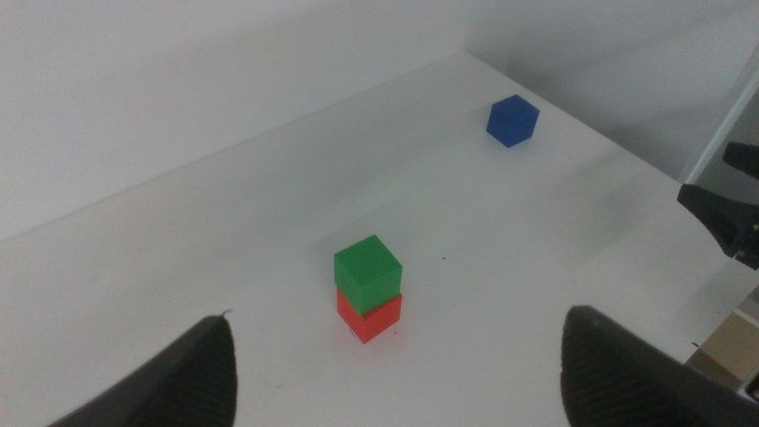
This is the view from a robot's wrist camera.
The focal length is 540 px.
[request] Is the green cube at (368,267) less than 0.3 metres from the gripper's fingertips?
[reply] Nope
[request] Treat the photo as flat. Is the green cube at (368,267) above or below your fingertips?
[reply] Above
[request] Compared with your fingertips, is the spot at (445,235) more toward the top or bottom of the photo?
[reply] Top
